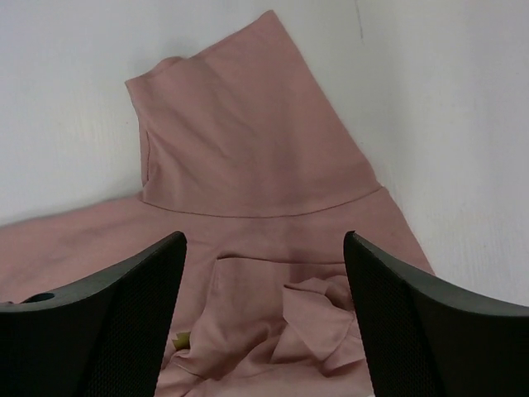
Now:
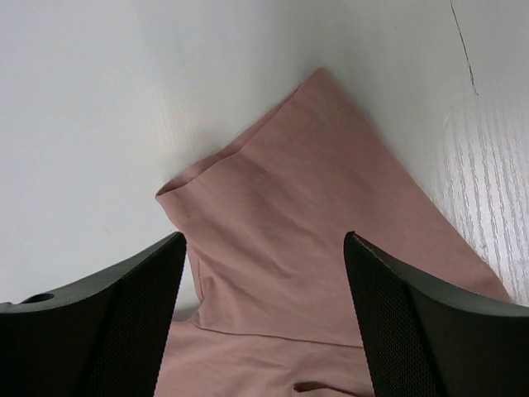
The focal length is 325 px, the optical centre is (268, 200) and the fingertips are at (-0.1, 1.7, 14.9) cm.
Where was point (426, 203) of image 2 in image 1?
[328, 107]
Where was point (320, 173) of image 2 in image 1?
[260, 81]
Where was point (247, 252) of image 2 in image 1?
[196, 136]
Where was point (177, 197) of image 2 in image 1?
[146, 83]
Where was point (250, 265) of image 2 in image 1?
[197, 148]
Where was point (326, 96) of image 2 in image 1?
[271, 30]
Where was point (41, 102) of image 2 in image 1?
out of view
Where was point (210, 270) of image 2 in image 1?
[162, 150]
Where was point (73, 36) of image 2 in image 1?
out of view
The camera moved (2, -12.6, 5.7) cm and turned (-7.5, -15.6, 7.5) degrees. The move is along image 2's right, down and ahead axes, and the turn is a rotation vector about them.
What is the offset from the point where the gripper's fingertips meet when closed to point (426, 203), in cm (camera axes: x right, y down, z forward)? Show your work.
Match in image 1: (328, 107)
Lens distortion: small
Corrected for the turn = (328, 107) rotated by (7.5, 15.6, -7.5) degrees = (415, 33)
Shift in y = 33 - 203 = -170 px
Pixels from centre = 33 - 200 = -167 px
Depth = (focal length * move down - pixels from centre * move ahead) / shift = (325 * (-12.6) - (-167) * 5.7) / (-170) = (-4095 - (-951.9)) / (-170) = -3143.1 / (-170) = 18.5 cm
Right of the camera = (x - centre x) * depth / focal length = (426 - 268) * 18.5 / 325 = 9.0 cm
Down from the camera = (y - centre y) * depth / focal length = (203 - 200) * 18.5 / 325 = 0.2 cm
From the fingertips = (right, down, depth) - fingertips = (9.0, 0.2, 18.5) - (-0.1, 1.7, 14.9) = (9.1, -1.5, 3.6) cm
Would the fingertips close on that exact spot? no
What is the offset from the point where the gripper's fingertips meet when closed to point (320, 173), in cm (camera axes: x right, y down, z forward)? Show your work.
Match in image 1: (260, 81)
Lens distortion: small
Corrected for the turn = (260, 81) rotated by (7.5, 15.6, -7.5) degrees = (332, 22)
Shift in y = 22 - 173 = -151 px
Pixels from centre = 22 - 200 = -178 px
Depth = (focal length * move down - pixels from centre * move ahead) / shift = (325 * (-12.6) - (-178) * 5.7) / (-151) = (-4095 - (-1014.6)) / (-151) = -3080.4 / (-151) = 20.4 cm
Right of the camera = (x - centre x) * depth / focal length = (320 - 268) * 20.4 / 325 = 3.3 cm
Down from the camera = (y - centre y) * depth / focal length = (173 - 200) * 20.4 / 325 = -1.7 cm
From the fingertips = (right, down, depth) - fingertips = (3.3, -1.7, 20.4) - (-0.1, 1.7, 14.9) = (3.4, -3.4, 5.5) cm
Would the fingertips close on that exact spot? no
